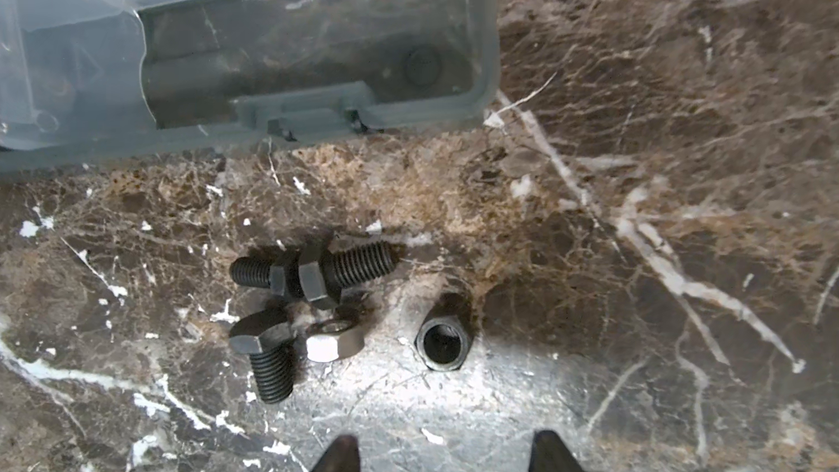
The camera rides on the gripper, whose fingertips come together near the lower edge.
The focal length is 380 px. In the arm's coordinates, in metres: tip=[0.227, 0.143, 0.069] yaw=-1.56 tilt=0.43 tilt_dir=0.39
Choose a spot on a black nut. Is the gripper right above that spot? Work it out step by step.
Black nut: pixel (442, 344)
Where the gripper would land: (472, 360)
Gap right in the picture ≈ -0.012 m
Gap up in the picture ≈ 0.009 m
Picture right, in the arm's axes = (cos(yaw), sin(yaw)) = (cos(-1.56), sin(-1.56)) = (0.011, -1.000)
Picture up, in the arm's axes = (-sin(yaw), cos(yaw)) = (1.000, 0.011)
Move = gap right × picture right + gap up × picture up = -0.012 × (0.011, -1.000) + 0.009 × (1.000, 0.011) = (0.009, 0.012) m
Goal = tip + move = (0.227, 0.143) + (0.009, 0.012) = (0.236, 0.155) m
Distance to move = √(0.009² + 0.012²) = 0.015 m
Lined up (within 0.02 m)? 0.015 < 0.02, so yes
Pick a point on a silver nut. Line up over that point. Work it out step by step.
Silver nut: pixel (331, 341)
Where the gripper would land: (472, 360)
Gap right in the picture ≈ -0.051 m
Gap up in the picture ≈ 0.013 m
Picture right, in the arm's axes = (cos(yaw), sin(yaw)) = (cos(-1.56), sin(-1.56)) = (0.011, -1.000)
Picture up, in the arm's axes = (-sin(yaw), cos(yaw)) = (1.000, 0.011)
Move = gap right × picture right + gap up × picture up = -0.051 × (0.011, -1.000) + 0.013 × (1.000, 0.011) = (0.012, 0.051) m
Goal = tip + move = (0.227, 0.143) + (0.012, 0.051) = (0.239, 0.194) m
Distance to move = √(0.012² + 0.051²) = 0.052 m
Lined up to begin with (within 0.02 m)? 0.052 ≥ 0.02, so no
